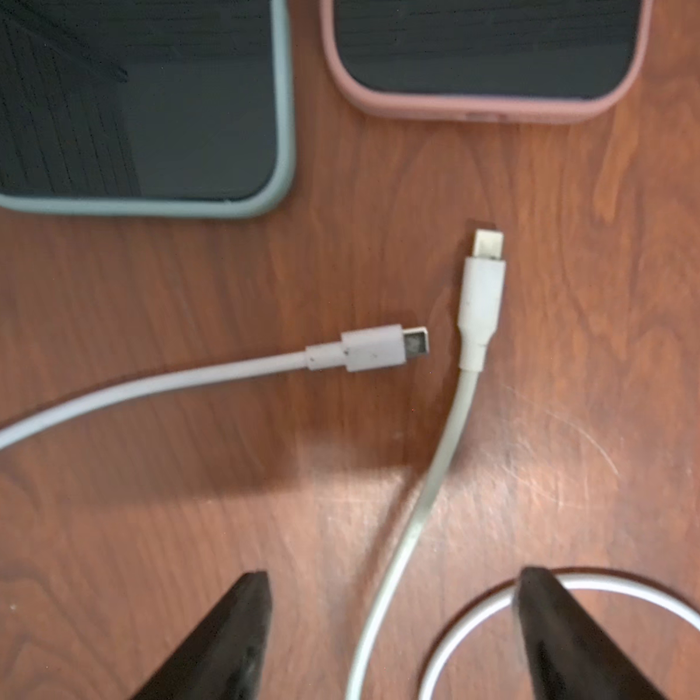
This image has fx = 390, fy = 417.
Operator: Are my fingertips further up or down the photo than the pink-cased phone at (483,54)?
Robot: down
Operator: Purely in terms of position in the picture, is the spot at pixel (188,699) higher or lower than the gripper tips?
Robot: lower
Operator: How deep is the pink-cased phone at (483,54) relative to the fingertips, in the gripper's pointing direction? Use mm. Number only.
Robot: 50
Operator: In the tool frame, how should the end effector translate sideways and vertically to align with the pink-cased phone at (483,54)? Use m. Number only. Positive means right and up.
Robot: 0.019, 0.105
